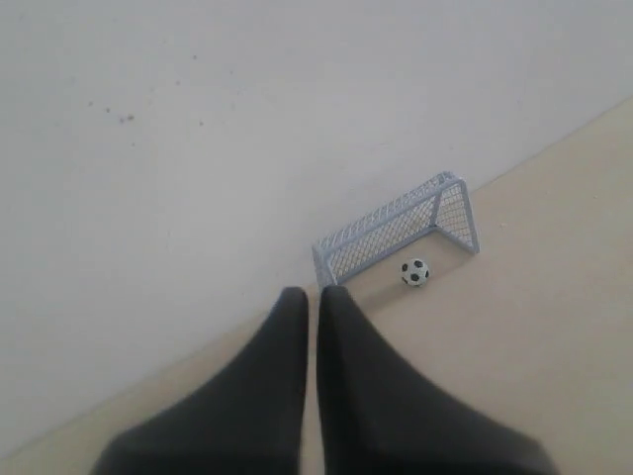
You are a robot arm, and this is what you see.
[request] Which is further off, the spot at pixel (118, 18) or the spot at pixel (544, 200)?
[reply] spot at pixel (544, 200)
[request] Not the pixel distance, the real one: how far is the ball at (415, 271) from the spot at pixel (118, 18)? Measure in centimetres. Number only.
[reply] 45.5
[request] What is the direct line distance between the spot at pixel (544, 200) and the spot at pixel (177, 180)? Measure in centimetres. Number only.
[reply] 49.5
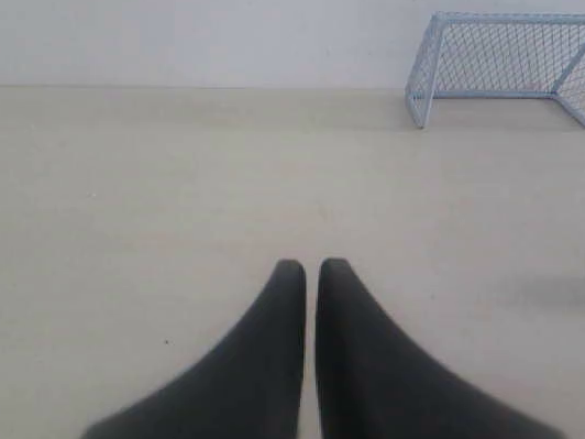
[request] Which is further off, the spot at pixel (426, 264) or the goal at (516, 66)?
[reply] goal at (516, 66)
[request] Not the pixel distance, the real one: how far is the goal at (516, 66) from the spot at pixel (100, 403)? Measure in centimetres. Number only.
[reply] 57.9
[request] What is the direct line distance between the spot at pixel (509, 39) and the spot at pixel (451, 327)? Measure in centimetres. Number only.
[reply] 41.5
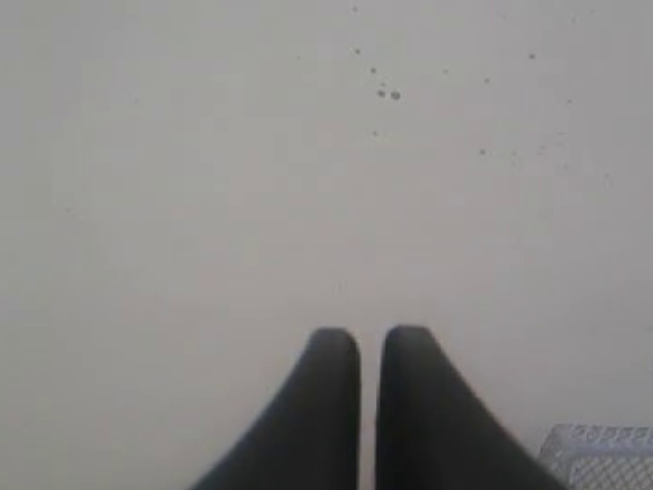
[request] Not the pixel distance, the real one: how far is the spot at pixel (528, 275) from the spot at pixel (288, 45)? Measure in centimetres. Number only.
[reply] 23.7
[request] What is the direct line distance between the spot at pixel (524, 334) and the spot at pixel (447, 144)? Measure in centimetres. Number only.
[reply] 16.0
